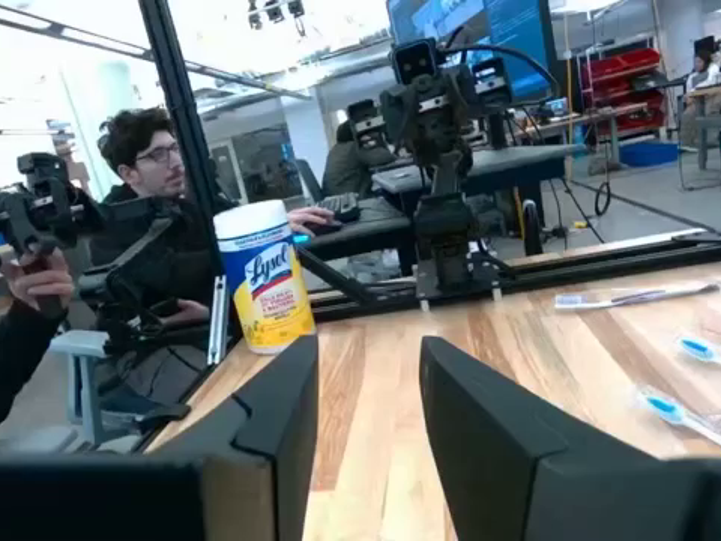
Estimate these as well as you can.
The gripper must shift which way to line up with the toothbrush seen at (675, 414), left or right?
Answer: right
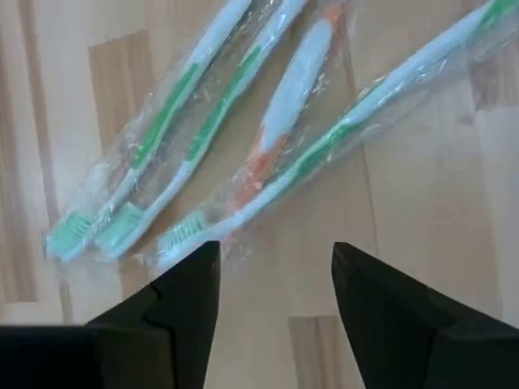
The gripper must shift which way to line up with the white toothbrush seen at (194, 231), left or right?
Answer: left
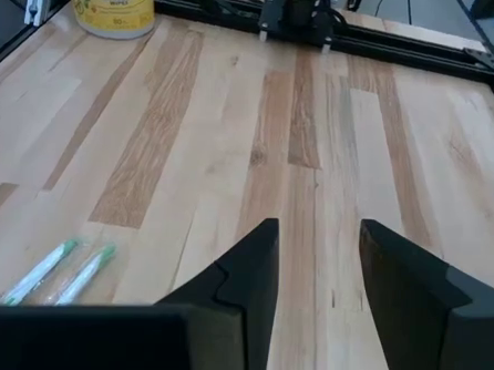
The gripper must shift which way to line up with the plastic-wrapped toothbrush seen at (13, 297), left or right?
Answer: left
